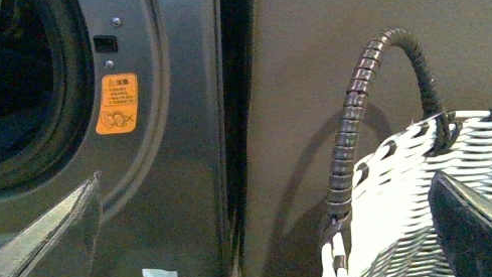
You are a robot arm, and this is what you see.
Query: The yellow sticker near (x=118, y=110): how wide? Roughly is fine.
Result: 3 cm
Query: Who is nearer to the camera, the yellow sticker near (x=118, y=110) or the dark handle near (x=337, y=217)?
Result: The dark handle
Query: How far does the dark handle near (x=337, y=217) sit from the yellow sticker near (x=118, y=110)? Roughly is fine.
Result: 21 cm
